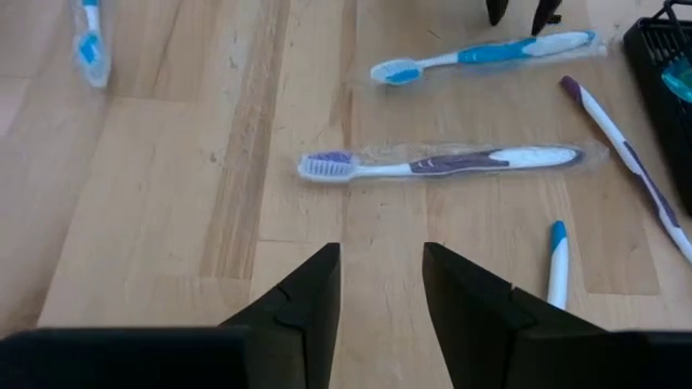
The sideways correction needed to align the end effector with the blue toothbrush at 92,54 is 15.0 centimeters left.
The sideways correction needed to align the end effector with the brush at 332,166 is 1.9 centimeters left.
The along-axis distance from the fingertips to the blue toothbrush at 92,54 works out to 10.8 centimeters.
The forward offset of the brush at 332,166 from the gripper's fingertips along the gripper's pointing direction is 8.8 centimeters.
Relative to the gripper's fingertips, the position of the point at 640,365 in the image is lower.
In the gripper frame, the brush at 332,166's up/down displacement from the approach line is 0.4 centimeters up.
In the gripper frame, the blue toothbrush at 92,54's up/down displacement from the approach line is 6.2 centimeters up.
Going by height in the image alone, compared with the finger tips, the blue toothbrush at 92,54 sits higher.
